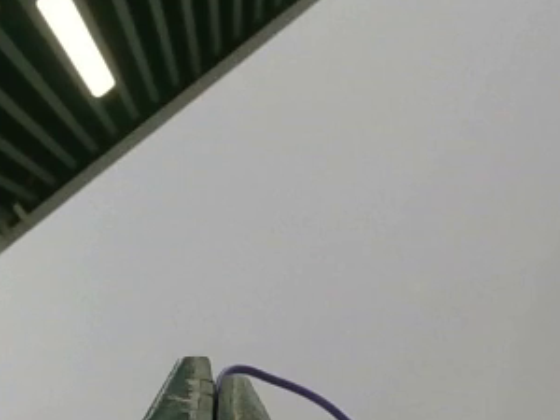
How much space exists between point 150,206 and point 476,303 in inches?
11.53

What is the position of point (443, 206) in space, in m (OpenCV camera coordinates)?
(0.139, -0.002, 0.711)

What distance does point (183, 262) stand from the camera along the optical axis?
0.690m

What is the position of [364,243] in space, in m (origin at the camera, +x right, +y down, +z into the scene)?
(0.071, 0.030, 0.702)

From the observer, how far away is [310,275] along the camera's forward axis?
0.696 metres

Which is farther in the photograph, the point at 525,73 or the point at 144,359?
the point at 525,73

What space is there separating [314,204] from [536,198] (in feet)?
0.630

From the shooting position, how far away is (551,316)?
703mm

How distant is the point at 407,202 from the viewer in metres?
0.709

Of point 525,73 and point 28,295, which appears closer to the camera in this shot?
point 28,295

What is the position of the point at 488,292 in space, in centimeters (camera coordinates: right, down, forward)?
(17.7, 7.2, 70.3)

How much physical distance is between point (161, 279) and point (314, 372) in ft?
0.503

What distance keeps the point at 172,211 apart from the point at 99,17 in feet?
8.600

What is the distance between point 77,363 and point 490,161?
39.6cm

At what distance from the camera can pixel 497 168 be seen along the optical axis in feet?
2.355

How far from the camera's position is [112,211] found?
0.693 meters

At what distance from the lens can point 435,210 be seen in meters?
0.710

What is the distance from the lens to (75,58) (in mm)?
3149

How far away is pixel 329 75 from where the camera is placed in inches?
28.38

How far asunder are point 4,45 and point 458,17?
245.6 centimetres

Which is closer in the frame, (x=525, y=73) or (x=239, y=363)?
(x=239, y=363)
